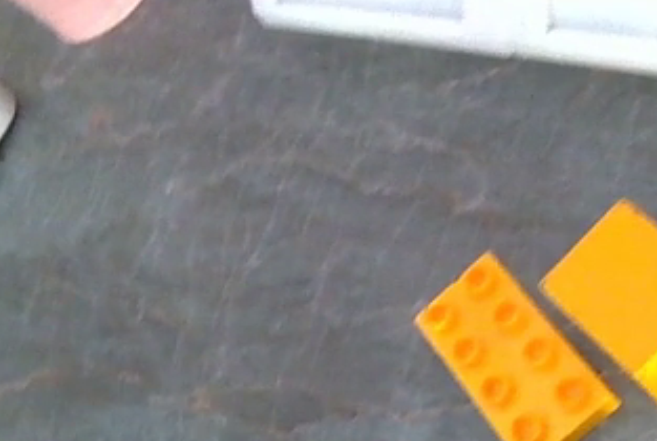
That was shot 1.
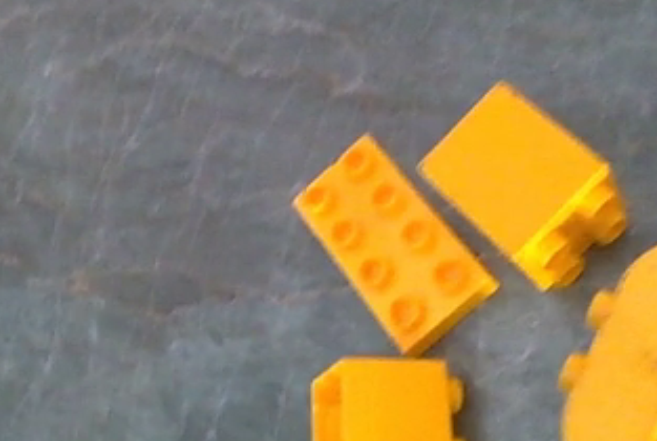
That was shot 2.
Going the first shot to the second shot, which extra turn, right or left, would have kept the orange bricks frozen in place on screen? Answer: Left.
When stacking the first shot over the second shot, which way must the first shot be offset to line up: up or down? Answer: Up.
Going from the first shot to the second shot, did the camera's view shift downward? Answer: Yes.
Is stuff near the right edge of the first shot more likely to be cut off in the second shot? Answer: No.
